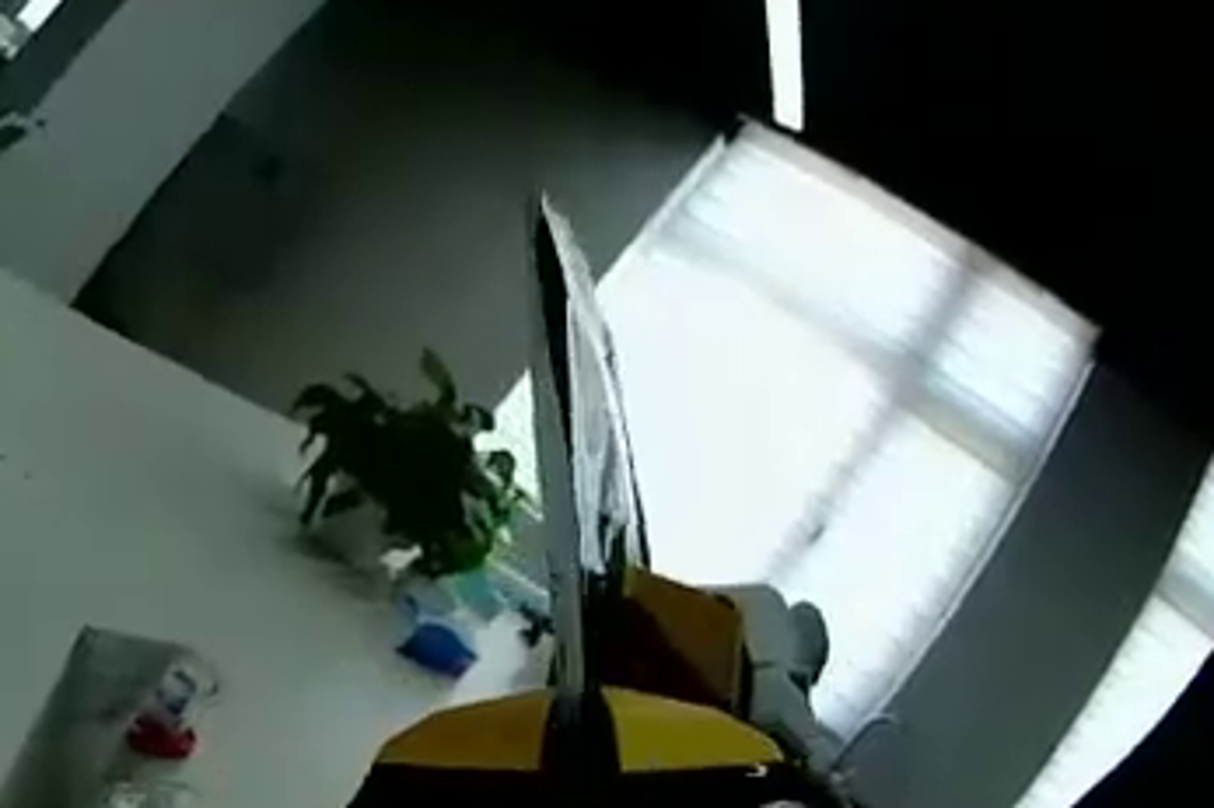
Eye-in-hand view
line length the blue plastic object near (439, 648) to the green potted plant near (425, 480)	26.8 centimeters
